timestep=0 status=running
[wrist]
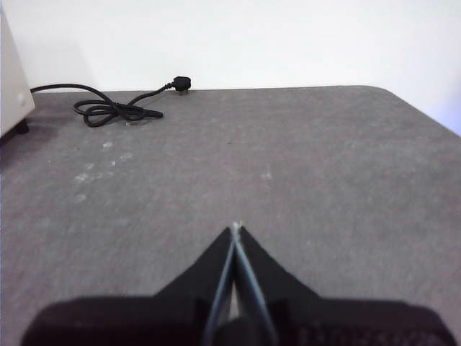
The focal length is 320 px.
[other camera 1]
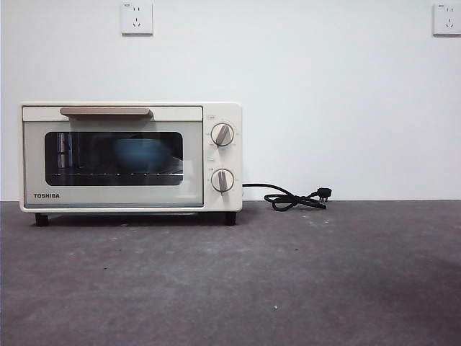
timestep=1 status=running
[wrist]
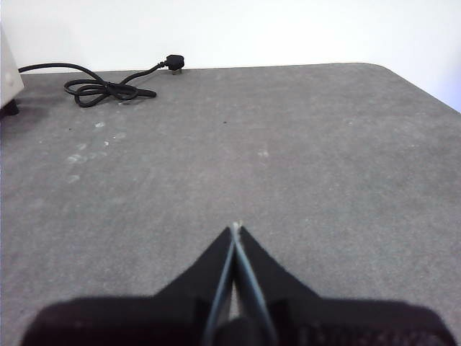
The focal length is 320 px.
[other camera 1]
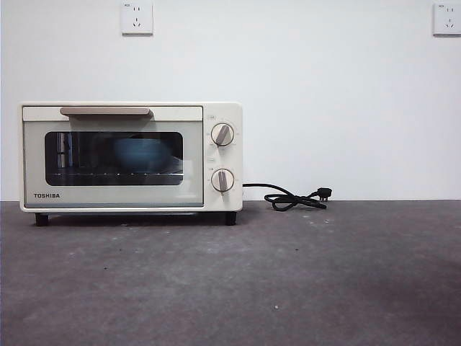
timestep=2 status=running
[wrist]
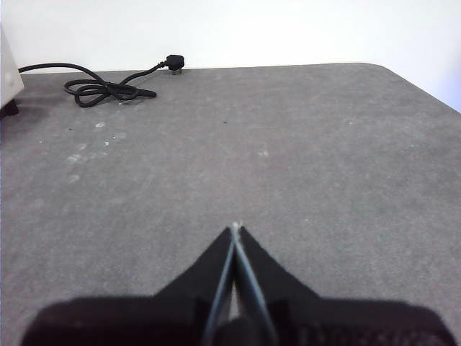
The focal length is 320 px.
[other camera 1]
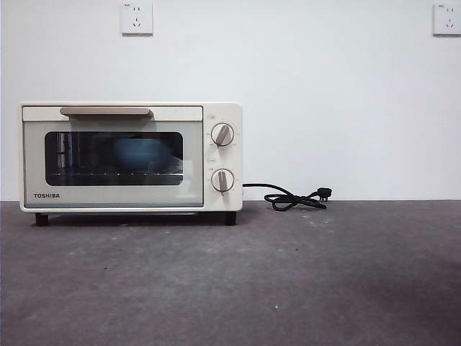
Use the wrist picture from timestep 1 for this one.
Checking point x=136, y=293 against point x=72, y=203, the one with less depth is point x=136, y=293.
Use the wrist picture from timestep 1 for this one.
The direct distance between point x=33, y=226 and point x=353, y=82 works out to 59 cm.
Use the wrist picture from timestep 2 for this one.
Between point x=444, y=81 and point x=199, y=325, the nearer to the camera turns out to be point x=199, y=325.
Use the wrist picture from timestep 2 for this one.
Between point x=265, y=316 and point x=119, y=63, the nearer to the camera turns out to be point x=265, y=316.
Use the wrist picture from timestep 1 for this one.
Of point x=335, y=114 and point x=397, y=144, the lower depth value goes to point x=397, y=144.
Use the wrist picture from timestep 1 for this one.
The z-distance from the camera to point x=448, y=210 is 32 cm.
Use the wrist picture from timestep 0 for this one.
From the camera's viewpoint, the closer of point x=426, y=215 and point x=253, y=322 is point x=253, y=322.
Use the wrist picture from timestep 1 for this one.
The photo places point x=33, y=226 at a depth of 31 cm.
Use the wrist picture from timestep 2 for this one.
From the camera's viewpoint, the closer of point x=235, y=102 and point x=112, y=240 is point x=112, y=240.
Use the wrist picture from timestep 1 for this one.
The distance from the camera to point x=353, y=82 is 65 cm.
